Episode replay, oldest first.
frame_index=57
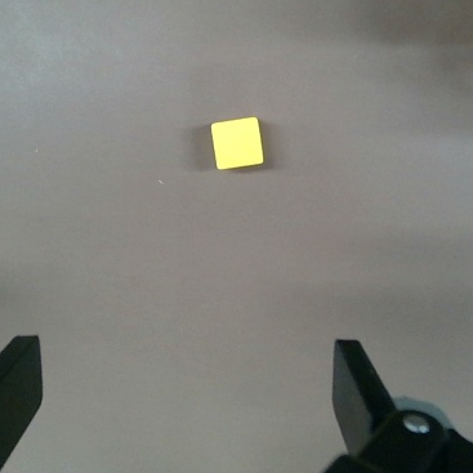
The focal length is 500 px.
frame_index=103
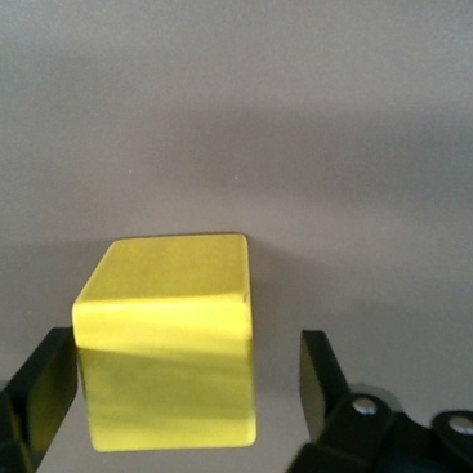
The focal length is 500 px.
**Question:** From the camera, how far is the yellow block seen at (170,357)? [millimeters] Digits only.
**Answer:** 137

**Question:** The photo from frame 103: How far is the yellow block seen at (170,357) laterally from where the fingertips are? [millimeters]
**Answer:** left: 4

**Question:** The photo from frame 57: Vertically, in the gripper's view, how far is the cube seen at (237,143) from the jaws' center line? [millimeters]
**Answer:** up: 46

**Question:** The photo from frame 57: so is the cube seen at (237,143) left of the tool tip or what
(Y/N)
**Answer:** N

